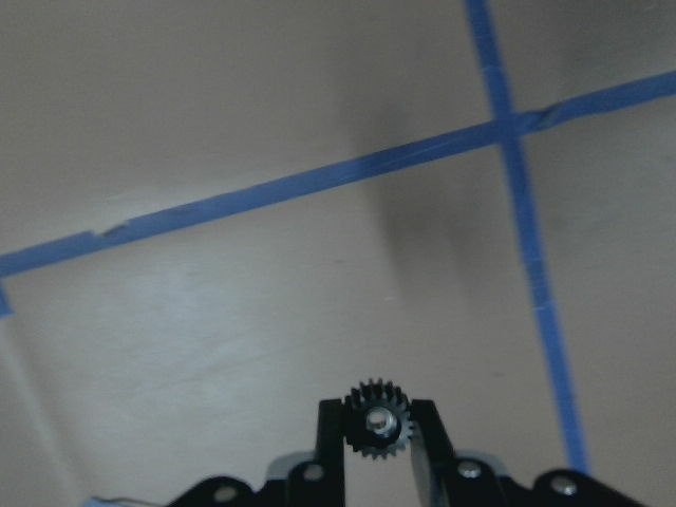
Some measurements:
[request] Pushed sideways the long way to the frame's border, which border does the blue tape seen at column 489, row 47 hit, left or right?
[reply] Left.
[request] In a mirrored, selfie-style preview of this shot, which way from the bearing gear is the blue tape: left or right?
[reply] Left.
